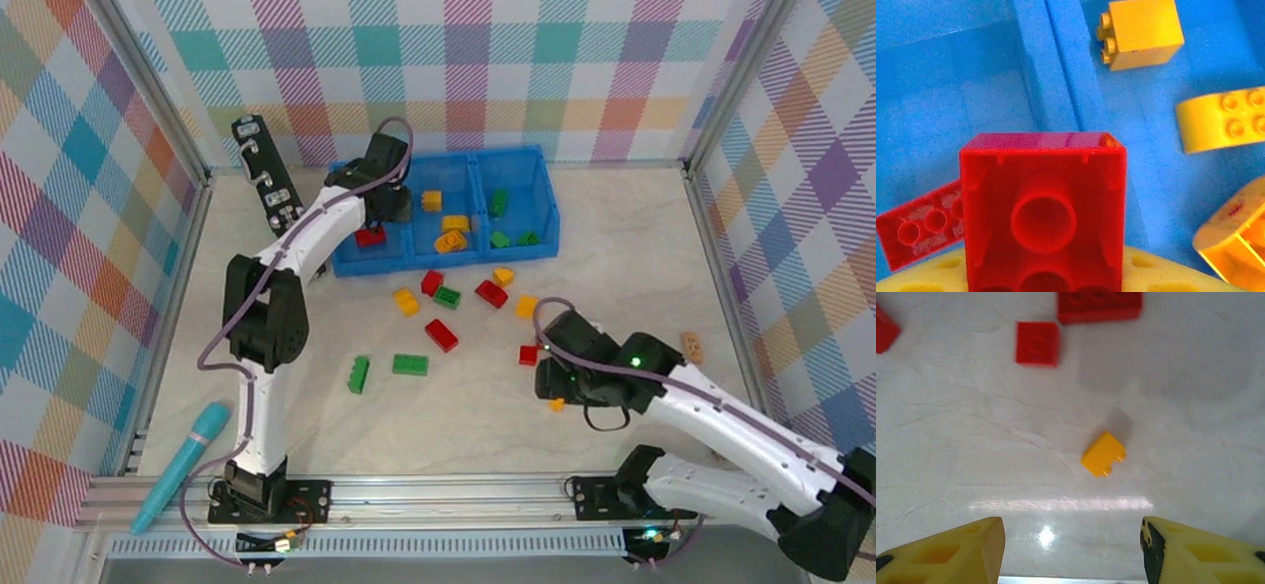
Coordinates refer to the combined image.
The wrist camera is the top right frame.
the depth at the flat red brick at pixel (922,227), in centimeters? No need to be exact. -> Approx. 19 cm.
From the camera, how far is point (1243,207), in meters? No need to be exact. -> Approx. 0.20 m.
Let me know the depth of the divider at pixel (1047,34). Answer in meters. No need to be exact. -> Approx. 0.12 m.
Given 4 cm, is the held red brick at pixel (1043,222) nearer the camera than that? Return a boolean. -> False
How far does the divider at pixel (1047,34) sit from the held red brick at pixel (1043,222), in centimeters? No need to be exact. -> Approx. 8 cm.
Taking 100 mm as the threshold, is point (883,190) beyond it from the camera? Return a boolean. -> True
